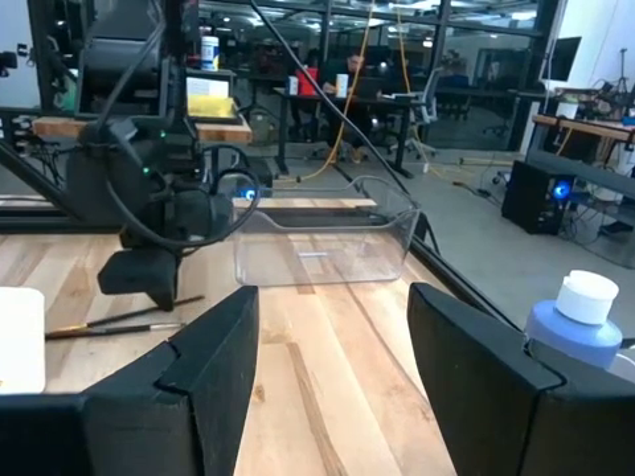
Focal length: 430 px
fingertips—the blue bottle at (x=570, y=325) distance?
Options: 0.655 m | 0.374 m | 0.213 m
0.213 m
